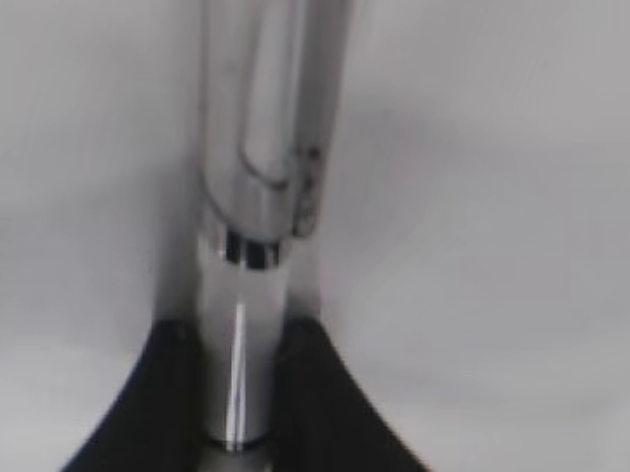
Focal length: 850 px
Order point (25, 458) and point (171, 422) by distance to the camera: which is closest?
point (171, 422)
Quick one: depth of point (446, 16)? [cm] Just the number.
9.1
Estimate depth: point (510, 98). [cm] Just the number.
9.8
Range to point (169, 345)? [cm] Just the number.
10.6
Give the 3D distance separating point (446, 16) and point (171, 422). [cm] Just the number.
5.1
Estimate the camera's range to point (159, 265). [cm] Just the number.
10.7
